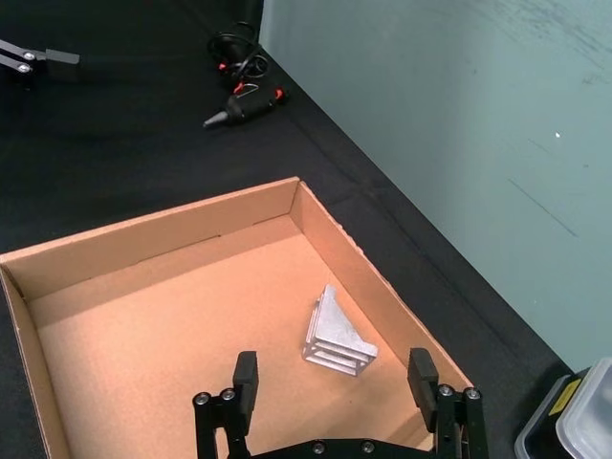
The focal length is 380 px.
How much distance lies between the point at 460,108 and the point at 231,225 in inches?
18.76

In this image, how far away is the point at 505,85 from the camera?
0.536 meters

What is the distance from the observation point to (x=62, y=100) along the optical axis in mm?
349

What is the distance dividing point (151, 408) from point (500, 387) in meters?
0.240

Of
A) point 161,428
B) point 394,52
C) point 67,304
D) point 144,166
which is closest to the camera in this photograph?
point 161,428

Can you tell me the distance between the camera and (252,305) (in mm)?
263

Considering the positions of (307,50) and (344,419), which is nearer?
(344,419)

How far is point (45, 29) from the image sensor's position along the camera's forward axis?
16.35 inches

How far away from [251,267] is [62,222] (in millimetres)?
139

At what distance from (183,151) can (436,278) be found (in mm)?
256

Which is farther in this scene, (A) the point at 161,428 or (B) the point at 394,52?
(B) the point at 394,52

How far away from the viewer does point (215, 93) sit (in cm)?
42.3

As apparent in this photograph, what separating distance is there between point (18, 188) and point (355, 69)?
66.0 cm

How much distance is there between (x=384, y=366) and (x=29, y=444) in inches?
8.11

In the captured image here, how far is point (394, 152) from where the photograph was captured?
0.745 metres

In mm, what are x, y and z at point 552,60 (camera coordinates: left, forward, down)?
(-319, 481, -219)

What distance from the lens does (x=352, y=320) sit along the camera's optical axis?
27.8 centimetres

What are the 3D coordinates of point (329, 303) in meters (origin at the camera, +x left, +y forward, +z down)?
(-0.015, 0.239, 0.046)

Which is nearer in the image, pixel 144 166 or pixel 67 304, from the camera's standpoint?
pixel 67 304

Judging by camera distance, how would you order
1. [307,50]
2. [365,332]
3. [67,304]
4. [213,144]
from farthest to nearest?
[307,50]
[213,144]
[365,332]
[67,304]

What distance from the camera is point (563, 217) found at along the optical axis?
519 millimetres

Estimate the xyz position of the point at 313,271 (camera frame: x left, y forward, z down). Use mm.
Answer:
(-6, 297, 32)

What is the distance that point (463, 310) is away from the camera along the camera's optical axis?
0.314m
